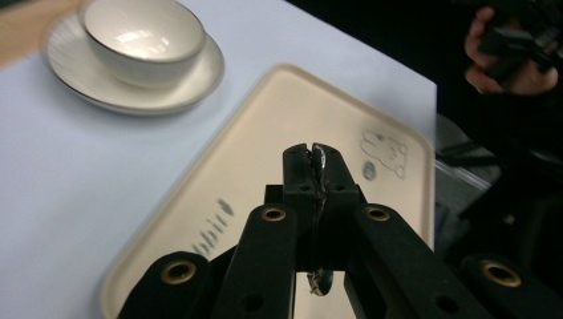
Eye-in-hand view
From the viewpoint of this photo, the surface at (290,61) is 45.8 centimetres away.
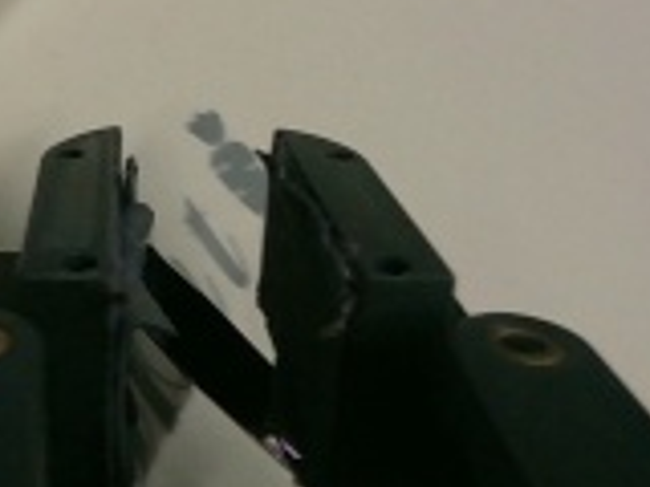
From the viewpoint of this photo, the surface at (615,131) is 19.5 centimetres away.
